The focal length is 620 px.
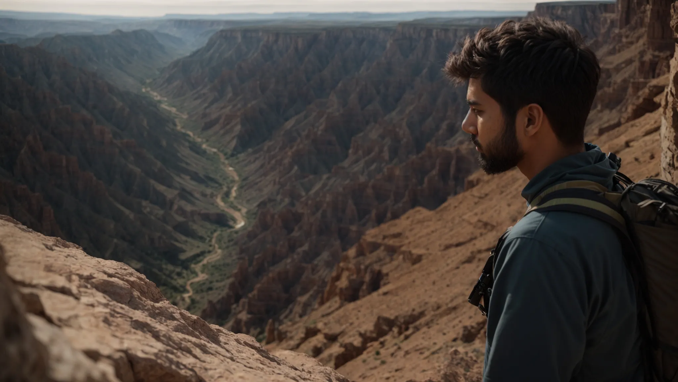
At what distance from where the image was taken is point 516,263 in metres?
2.53

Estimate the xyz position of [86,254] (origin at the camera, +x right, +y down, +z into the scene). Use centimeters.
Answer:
(-163, 41, 397)

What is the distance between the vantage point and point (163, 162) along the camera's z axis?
7275cm

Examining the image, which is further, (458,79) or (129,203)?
(129,203)

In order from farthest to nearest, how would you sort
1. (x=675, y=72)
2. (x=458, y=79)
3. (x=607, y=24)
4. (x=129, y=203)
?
1. (x=607, y=24)
2. (x=129, y=203)
3. (x=675, y=72)
4. (x=458, y=79)

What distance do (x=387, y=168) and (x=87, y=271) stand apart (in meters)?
49.9

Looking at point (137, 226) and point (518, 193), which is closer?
point (518, 193)

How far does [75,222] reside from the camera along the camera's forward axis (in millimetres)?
42656

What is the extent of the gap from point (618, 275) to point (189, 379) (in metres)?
1.90

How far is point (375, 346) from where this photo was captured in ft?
57.8

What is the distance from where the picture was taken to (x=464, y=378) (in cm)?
873

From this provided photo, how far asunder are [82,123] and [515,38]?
58852mm

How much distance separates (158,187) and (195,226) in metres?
7.71

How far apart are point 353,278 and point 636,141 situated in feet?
40.6

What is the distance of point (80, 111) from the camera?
65062 mm

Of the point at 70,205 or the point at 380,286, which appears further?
the point at 70,205

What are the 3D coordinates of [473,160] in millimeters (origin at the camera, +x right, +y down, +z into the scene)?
(10638, -2395, 48625)

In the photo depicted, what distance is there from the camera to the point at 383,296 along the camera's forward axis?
2242 centimetres

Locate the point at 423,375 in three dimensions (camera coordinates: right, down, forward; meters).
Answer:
(1.27, 2.77, 9.24)

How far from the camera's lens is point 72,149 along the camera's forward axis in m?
53.8

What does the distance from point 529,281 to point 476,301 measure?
2.01ft

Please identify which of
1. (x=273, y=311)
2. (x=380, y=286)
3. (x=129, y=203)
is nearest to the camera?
(x=380, y=286)

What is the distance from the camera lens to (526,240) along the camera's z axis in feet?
8.28
